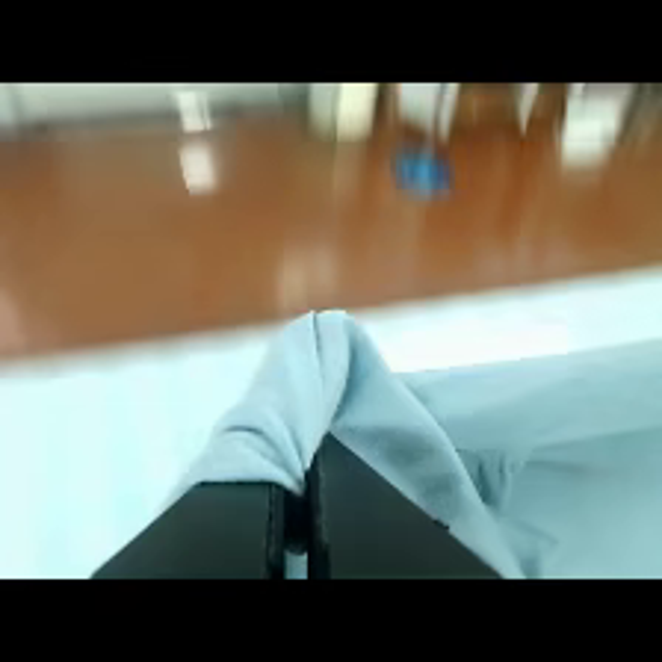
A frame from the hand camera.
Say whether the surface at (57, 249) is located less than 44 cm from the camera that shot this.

No

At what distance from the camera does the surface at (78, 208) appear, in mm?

About 1134 mm

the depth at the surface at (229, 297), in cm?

About 101.4 cm

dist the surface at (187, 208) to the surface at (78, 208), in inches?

About 6.8 in

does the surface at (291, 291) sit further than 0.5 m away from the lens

Yes

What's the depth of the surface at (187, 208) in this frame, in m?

About 1.157 m

